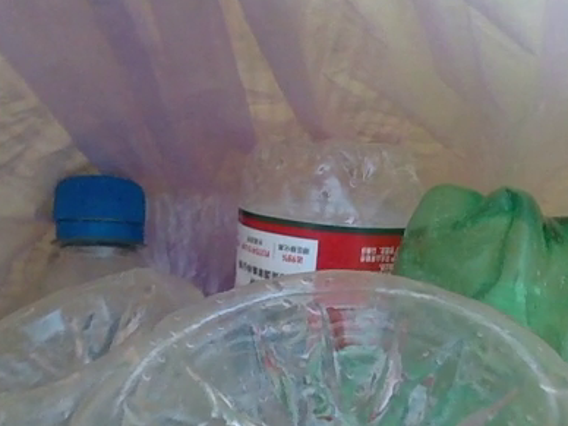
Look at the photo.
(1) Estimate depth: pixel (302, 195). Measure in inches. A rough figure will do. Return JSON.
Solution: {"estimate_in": 6}
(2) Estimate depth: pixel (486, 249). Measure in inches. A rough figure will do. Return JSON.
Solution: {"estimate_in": 5}
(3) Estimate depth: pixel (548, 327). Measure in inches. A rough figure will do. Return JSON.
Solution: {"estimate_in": 5}
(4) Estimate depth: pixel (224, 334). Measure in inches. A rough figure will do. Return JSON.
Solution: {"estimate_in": 4}
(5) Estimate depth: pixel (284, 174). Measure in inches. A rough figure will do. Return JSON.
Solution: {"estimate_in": 6}
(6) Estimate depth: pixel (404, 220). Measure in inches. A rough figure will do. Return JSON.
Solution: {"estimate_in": 6}
